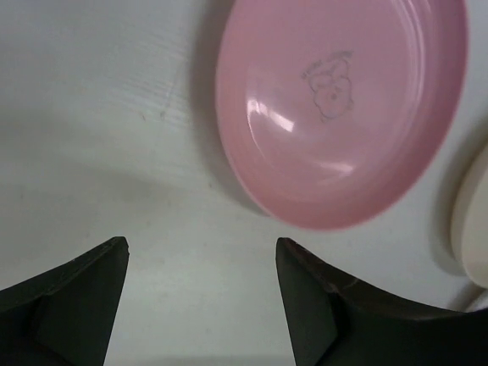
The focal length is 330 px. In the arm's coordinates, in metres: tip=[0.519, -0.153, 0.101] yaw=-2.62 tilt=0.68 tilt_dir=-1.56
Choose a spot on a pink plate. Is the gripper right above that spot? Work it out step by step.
Pink plate: pixel (338, 91)
Where the gripper would land: (168, 199)
Gap right in the picture ~ 0.122 m
Gap up in the picture ~ 0.067 m
Picture right, in the arm's axes = (cos(yaw), sin(yaw)) = (cos(-2.62), sin(-2.62)) = (-0.867, -0.498)
Picture up, in the arm's axes = (-sin(yaw), cos(yaw)) = (0.498, -0.867)
Move = gap right * picture right + gap up * picture up = 0.122 * (-0.867, -0.498) + 0.067 * (0.498, -0.867) = (-0.072, -0.119) m
New position = tip + move = (0.519, -0.153) + (-0.072, -0.119) = (0.447, -0.272) m
Length of the move = sqrt((-0.072)**2 + (-0.119)**2) = 0.139 m
Lined up (within 0.02 m)? 0.139 >= 0.02, so no
